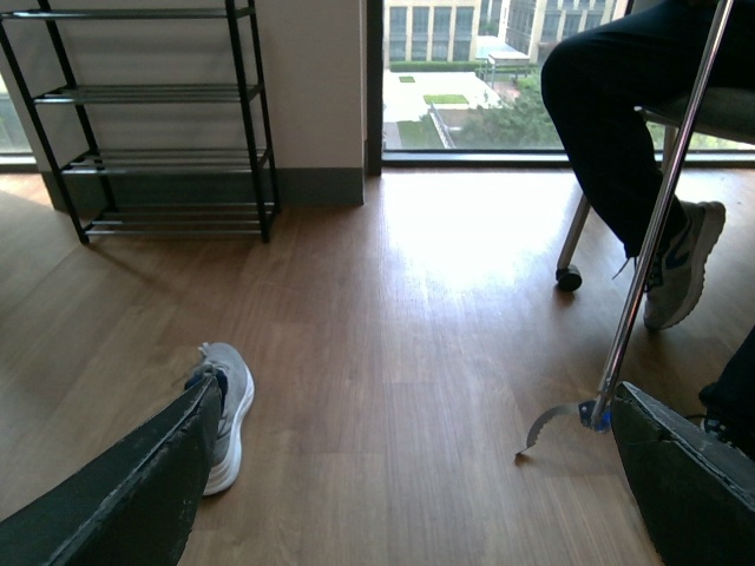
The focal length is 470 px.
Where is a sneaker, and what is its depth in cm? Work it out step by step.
Position in the image: (677, 271)
Edges: (660, 329), (701, 202)
Apparent size = sqrt((701 - 660)^2 + (329 - 202)^2) = 133 px
Physical size ≈ 25.1 cm
Distance from the camera = focal length * physical size / apparent size = 470 * 25.1 / 133 = 88.7 cm
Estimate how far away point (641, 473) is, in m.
0.088
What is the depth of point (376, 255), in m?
1.179
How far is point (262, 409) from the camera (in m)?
0.758
